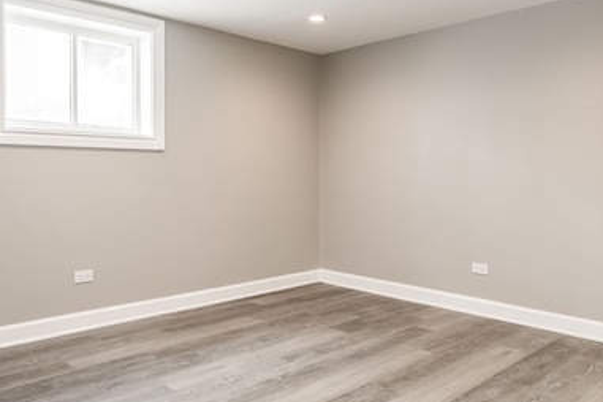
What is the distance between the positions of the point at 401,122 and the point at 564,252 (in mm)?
1773

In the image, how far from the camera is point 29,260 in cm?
335

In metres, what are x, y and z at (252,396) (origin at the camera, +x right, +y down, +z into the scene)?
(-0.26, 1.02, 2.59)

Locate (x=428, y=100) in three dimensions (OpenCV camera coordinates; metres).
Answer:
(1.15, -0.92, 4.40)

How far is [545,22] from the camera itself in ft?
12.0

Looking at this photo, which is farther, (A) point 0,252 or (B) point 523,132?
(B) point 523,132

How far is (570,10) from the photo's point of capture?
353cm

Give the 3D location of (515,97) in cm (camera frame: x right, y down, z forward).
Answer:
(170, -83, 387)

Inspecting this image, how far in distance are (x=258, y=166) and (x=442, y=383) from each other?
8.87ft

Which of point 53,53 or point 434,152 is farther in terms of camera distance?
point 434,152

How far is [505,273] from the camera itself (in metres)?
3.97

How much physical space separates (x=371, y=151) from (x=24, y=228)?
3.11 m

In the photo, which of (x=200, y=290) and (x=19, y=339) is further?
(x=200, y=290)

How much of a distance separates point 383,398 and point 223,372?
3.08 ft

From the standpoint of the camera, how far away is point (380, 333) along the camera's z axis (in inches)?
143

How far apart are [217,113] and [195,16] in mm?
862

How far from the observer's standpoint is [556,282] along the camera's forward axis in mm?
3706

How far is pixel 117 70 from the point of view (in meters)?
3.91

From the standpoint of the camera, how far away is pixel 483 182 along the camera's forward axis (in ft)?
13.4

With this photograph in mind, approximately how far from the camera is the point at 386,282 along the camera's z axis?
4.78m

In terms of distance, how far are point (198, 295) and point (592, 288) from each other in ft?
10.1
